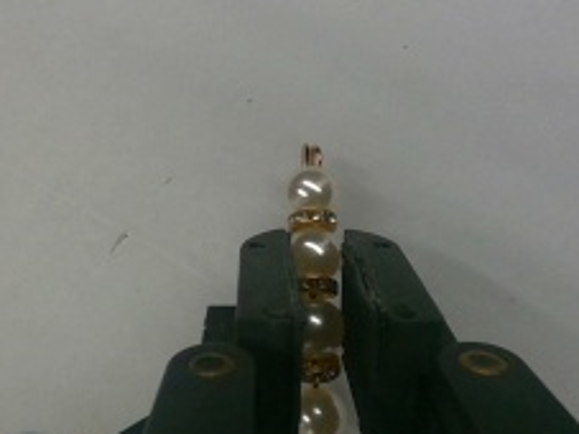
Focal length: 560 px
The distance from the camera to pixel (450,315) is 12.4 centimeters.
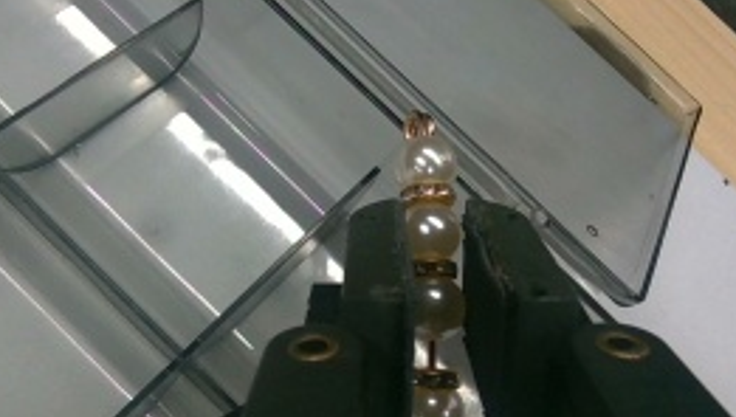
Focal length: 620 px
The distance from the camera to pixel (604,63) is 20.7 centimeters.
